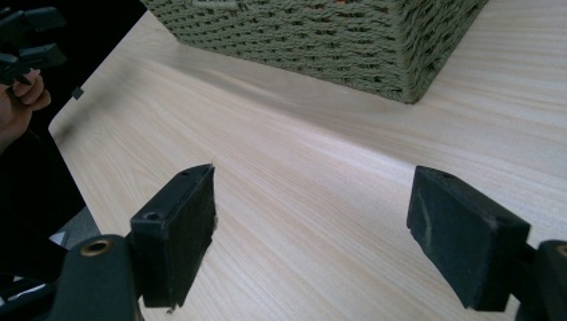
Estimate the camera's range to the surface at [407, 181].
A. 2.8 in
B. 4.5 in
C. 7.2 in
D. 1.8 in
C.
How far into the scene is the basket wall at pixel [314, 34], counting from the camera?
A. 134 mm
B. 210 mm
B.
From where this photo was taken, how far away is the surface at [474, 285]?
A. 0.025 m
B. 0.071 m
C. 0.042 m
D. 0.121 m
B.
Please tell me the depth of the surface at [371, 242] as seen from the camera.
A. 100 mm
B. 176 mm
B.
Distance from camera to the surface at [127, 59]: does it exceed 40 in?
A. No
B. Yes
A.
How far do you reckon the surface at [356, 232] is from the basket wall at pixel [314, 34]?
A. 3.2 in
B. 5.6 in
B.
